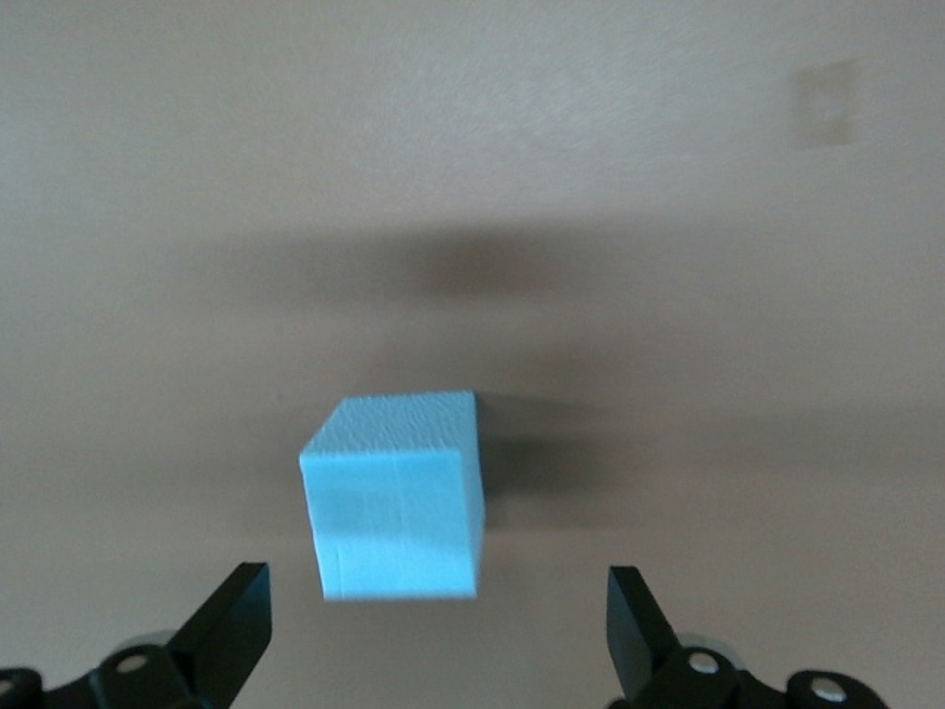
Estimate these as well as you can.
> What's the left-right and up-down distance between where the gripper is pointing and the blue block at pixel <396, 495>? Answer in a sentence.
Depth aside, aligning with the blue block at pixel <396, 495> needs a move of 20 mm left and 8 mm up.
> Along the approach vector, what's the offset from the TCP to the blue block at pixel <396, 495>? Answer in a sentence.
Looking down the gripper's axis, the fingertips are behind the blue block at pixel <396, 495> by 49 mm.
